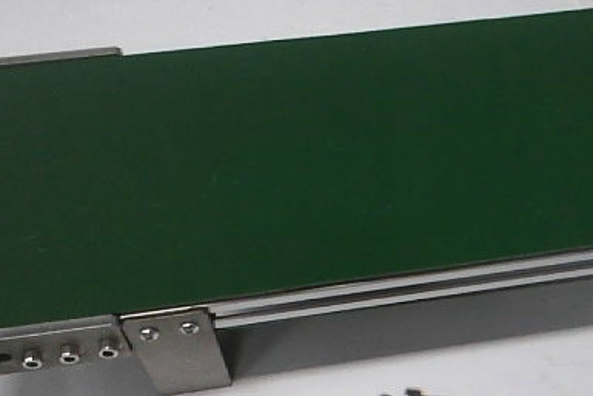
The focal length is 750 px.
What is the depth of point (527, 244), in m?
0.322
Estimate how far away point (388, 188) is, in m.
0.337
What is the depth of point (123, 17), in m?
0.496
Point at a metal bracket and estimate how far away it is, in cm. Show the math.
Location: (174, 341)
Endpoints: (136, 357), (218, 344)
Apparent span = √((218 - 136)² + (357 - 344)²) = 83 px
Real span ≈ 3.4 cm
Distance = focal length · real span / apparent span = 750 · 3.4 / 83 = 30.7 cm
